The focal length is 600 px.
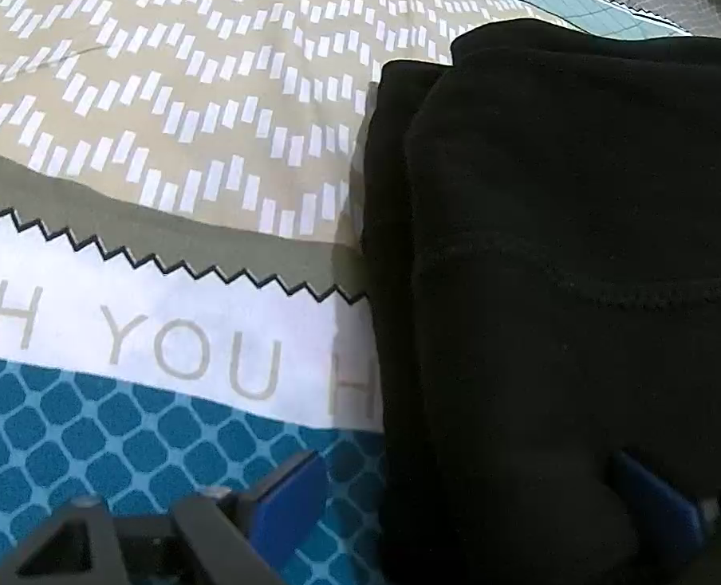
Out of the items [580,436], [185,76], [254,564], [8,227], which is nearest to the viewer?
[254,564]

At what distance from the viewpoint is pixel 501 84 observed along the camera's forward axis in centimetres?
16.9

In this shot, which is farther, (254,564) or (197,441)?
(197,441)

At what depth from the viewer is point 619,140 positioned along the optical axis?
0.15m

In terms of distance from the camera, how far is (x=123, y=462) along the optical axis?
5.40 inches

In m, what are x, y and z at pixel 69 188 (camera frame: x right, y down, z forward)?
(-0.091, -0.033, 0.169)

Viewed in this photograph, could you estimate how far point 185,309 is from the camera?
0.17 metres

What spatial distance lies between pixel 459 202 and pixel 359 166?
7.7 centimetres

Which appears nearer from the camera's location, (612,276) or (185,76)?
(612,276)

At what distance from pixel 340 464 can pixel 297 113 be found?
0.434ft

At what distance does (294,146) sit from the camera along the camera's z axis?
0.21 metres

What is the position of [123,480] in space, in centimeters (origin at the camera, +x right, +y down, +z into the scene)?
(-6.0, 4.5, 13.5)

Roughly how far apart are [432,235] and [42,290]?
0.11 m

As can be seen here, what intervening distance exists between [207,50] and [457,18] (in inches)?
6.46

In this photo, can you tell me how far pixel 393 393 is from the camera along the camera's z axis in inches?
6.44

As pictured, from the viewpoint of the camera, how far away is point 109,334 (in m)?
0.15

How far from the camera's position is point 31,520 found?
0.12 meters

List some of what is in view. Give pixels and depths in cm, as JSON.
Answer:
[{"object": "black pants", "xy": [613, 255], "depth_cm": 14.5}, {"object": "bedspread", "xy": [103, 96], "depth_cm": 19.1}]
